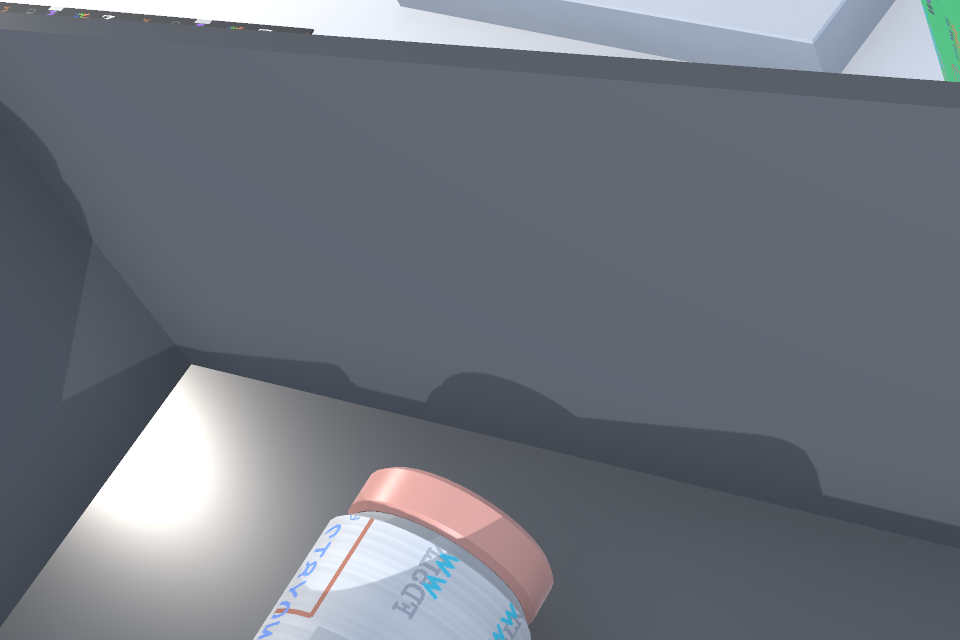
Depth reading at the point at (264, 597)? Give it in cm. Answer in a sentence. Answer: The point at (264, 597) is at a depth of 56.4 centimetres.
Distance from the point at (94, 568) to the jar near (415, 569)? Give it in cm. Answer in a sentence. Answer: distance from the jar near (415, 569) to the point at (94, 568) is roughly 18.1 centimetres
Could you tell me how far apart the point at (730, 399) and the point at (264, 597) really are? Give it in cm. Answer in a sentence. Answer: The point at (730, 399) and the point at (264, 597) are 17.4 centimetres apart.
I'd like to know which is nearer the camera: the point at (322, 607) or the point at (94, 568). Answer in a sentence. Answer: Of the point at (322, 607) and the point at (94, 568), nearest the camera position is the point at (322, 607).
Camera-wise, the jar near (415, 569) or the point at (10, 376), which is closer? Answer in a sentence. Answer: In this photo, of the jar near (415, 569) and the point at (10, 376), the one closer to the camera is the jar near (415, 569).
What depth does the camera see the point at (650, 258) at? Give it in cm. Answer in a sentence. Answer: From where the picture was taken, the point at (650, 258) is about 43.9 centimetres away.
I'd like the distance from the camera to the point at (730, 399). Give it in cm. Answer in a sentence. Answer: The distance from the camera to the point at (730, 399) comes out to 47.4 centimetres.
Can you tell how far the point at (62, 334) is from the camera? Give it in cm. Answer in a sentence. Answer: The range from the camera to the point at (62, 334) is 60.5 centimetres.
